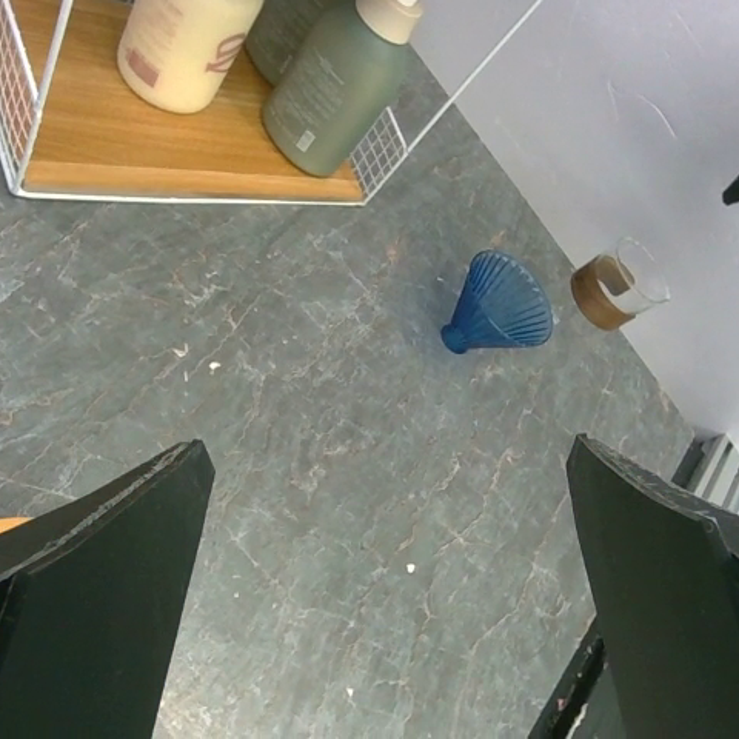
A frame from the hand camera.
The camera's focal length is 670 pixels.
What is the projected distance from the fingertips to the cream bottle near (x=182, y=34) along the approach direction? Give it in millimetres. 401 mm
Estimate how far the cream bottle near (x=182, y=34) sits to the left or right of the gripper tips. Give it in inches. 5.8 in left
